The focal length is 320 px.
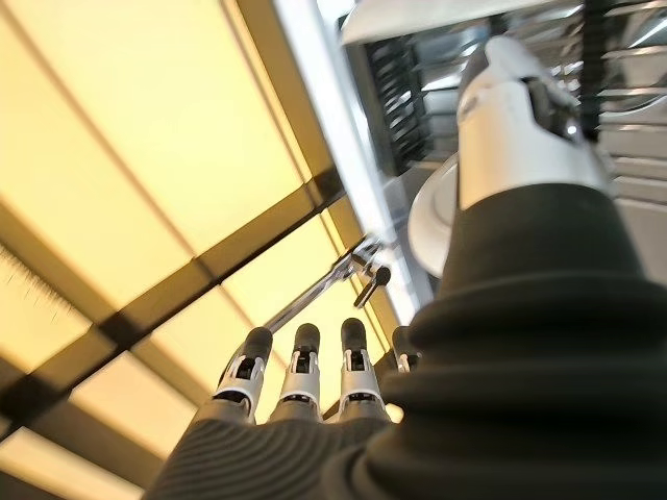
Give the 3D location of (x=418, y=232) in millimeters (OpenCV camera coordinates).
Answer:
(106, -25, 363)

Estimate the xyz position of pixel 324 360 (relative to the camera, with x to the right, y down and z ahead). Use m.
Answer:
(-0.002, 0.263, 0.783)

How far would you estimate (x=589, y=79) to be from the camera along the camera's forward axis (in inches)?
11.22

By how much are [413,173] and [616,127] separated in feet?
0.769

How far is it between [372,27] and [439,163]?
0.273 metres

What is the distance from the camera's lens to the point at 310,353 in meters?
0.119

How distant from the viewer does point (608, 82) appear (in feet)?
0.906

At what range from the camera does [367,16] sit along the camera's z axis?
0.787 ft

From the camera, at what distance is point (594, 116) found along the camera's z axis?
0.297 meters

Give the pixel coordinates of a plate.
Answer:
(431,215)

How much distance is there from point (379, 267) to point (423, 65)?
30.0 cm

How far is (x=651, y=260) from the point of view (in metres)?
0.495

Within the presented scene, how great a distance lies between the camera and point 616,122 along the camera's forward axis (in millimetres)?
287

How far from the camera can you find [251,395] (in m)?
0.093

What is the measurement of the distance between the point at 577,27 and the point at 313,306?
0.576 m
